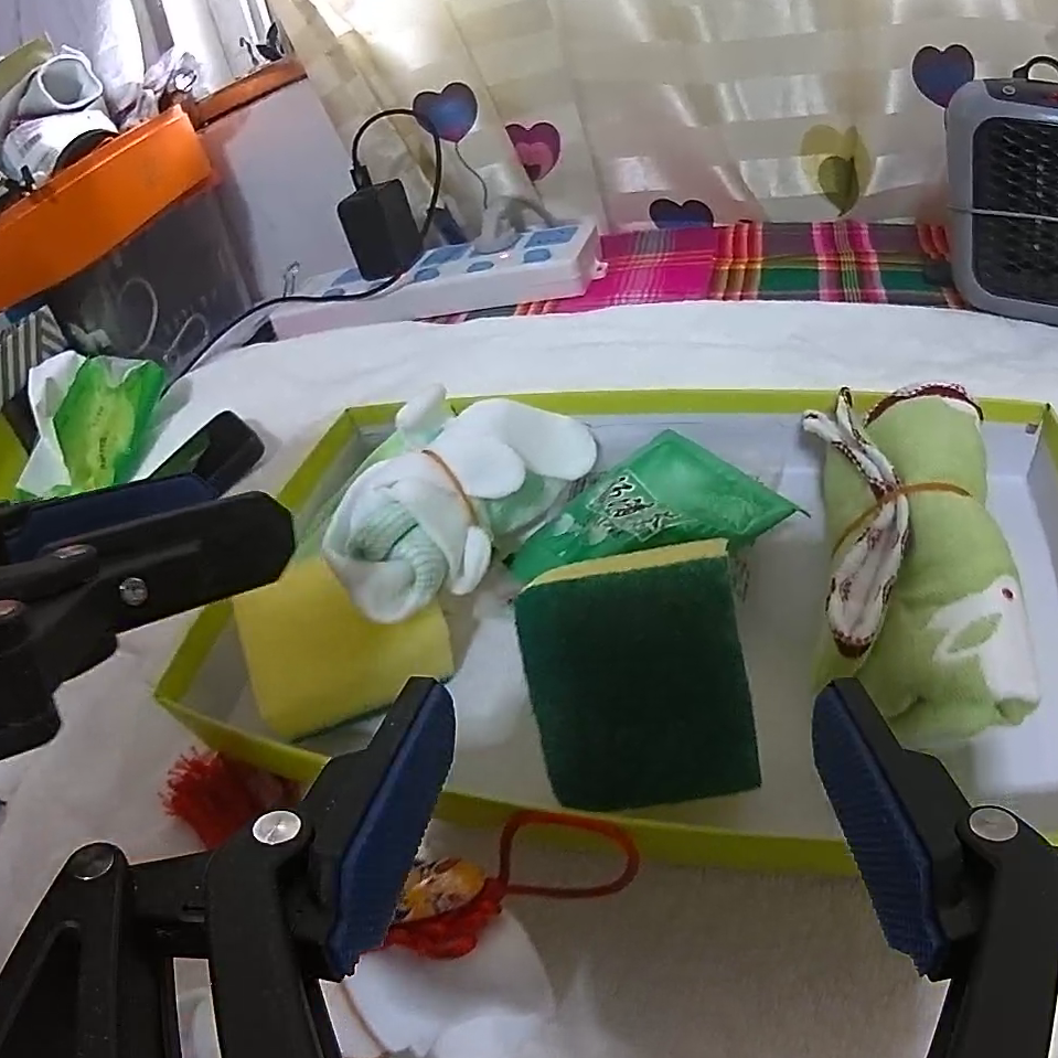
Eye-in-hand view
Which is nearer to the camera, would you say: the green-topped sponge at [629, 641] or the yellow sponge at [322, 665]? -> the green-topped sponge
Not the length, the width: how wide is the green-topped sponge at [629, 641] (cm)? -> 4.6 cm
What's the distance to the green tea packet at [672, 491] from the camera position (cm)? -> 20.5 cm
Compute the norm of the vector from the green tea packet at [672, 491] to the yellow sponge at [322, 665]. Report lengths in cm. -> 11.5 cm
